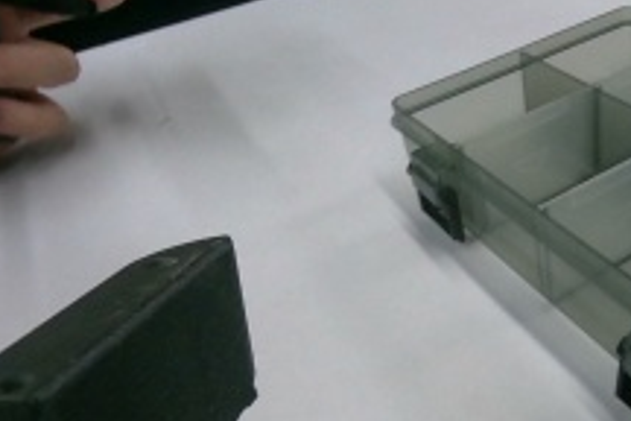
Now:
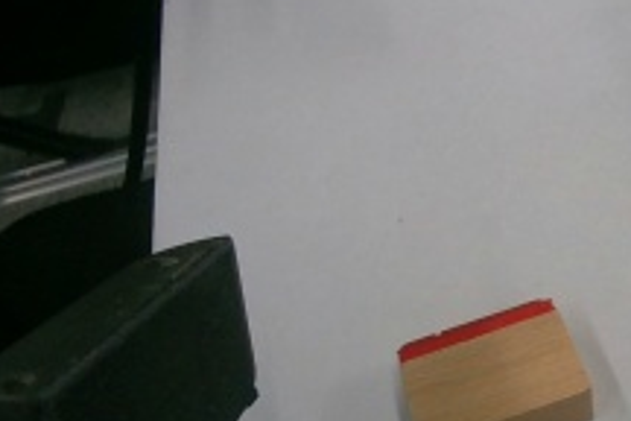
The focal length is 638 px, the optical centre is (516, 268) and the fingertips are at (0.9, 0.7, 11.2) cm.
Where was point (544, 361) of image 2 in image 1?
out of view
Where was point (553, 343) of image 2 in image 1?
out of view
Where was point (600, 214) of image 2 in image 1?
[280, 393]
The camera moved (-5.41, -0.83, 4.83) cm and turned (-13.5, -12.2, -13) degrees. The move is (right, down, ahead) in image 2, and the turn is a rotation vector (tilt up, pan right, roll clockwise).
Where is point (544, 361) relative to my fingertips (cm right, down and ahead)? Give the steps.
Match in image 1: out of view, so can't triangulate
Estimated depth ≈ 12.8 cm
Right of the camera = (x − centre x) × depth ÷ focal length = (544 − 516) × 12.8 ÷ 638 = 0.6 cm
Down from the camera = (y − centre y) × depth ÷ focal length = (361 − 268) × 12.8 ÷ 638 = 1.9 cm
Offset = (right, down, depth) − fingertips = (0.6, 1.9, 12.8) − (0.9, 0.7, 11.2) = (-0.3, 1.2, 1.6) cm
Would the fingertips close on that exact spot? maybe
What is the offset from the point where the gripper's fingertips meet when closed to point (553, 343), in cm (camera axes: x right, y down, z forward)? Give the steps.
Match in image 1: out of view, so can't triangulate
Estimated depth ≈ 13.0 cm
Right of the camera = (x − centre x) × depth ÷ focal length = (553 − 516) × 13.0 ÷ 638 = 0.8 cm
Down from the camera = (y − centre y) × depth ÷ focal length = (343 − 268) × 13.0 ÷ 638 = 1.5 cm
Offset = (right, down, depth) − fingertips = (0.8, 1.5, 13.0) − (0.9, 0.7, 11.2) = (-0.1, 0.8, 1.8) cm
Would the fingertips close on that exact spot? maybe
